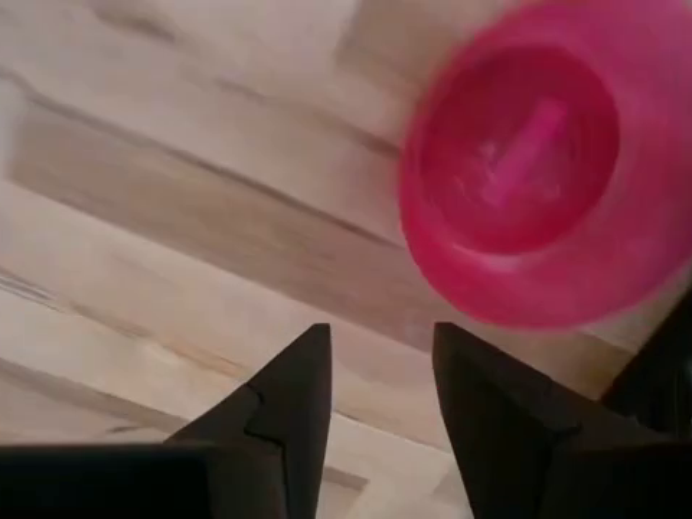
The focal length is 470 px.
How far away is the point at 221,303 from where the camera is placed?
23.2 centimetres

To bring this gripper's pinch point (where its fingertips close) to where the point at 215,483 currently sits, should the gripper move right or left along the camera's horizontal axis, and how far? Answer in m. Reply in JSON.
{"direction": "left", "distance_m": 0.020}

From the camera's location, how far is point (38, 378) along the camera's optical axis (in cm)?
24.1

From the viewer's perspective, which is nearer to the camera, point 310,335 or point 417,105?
point 310,335

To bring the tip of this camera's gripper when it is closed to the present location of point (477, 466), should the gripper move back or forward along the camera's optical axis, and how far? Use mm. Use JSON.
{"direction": "back", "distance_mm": 28}

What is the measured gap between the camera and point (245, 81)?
19.4 cm

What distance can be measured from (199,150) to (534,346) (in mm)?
198

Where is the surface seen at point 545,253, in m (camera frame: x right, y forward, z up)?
(0.099, 0.232, 0.003)

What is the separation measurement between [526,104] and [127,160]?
0.577 ft

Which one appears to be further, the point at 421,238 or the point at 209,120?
the point at 421,238

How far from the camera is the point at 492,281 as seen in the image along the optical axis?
0.24 meters

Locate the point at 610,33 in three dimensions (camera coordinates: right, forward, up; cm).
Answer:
(11.1, 19.6, 9.5)

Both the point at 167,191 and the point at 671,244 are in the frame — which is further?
the point at 671,244

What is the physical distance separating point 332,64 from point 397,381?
164mm

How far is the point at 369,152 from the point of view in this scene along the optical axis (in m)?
0.21

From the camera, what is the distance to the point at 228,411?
0.07m

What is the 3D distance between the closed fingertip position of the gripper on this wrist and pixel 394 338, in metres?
0.14

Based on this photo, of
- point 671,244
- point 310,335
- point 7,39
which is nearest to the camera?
point 310,335

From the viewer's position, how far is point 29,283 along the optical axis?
22.1 centimetres

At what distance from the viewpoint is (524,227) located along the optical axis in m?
0.23

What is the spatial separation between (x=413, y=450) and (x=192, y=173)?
0.20m

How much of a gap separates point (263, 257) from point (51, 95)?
0.362ft

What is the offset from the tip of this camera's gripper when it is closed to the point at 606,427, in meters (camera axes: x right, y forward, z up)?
(0.023, -0.049, -0.003)

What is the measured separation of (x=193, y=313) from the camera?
0.764ft

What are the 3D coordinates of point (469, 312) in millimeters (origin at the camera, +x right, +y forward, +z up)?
(63, 241, -27)

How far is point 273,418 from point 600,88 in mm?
210

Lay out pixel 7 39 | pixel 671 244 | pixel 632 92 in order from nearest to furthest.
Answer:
1. pixel 7 39
2. pixel 632 92
3. pixel 671 244
